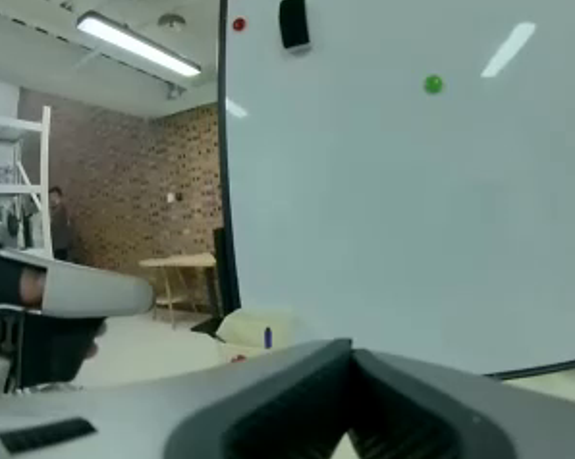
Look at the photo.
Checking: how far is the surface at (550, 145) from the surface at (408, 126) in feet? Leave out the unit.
0.8
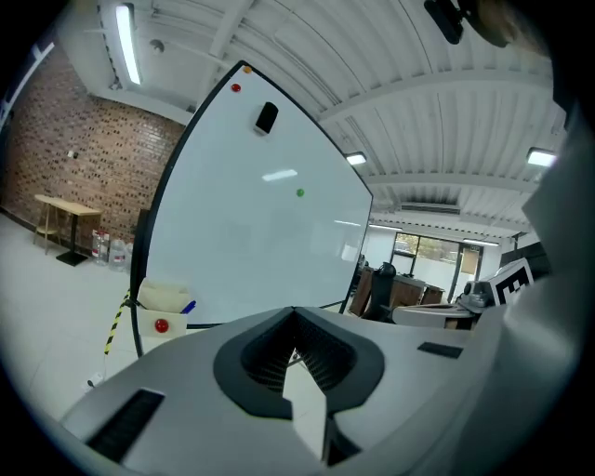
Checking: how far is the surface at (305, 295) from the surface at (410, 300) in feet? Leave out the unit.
7.1
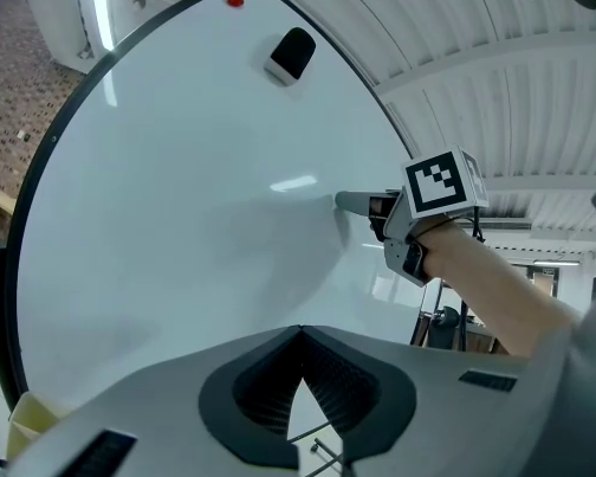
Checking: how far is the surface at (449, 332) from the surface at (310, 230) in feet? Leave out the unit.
6.0
